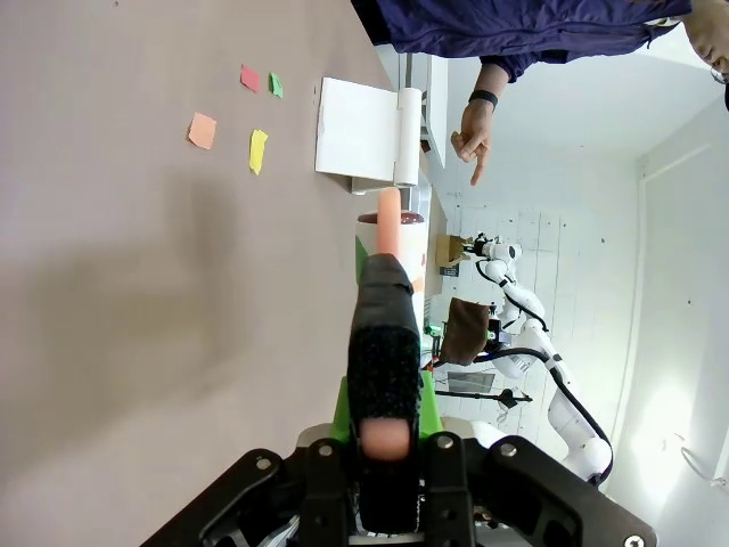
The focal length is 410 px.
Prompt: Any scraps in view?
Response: Yes.

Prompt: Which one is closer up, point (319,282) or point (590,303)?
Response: Point (319,282).

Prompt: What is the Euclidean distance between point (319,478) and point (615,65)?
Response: 308.2 cm.

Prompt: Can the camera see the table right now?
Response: Yes.

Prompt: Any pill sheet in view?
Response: No.

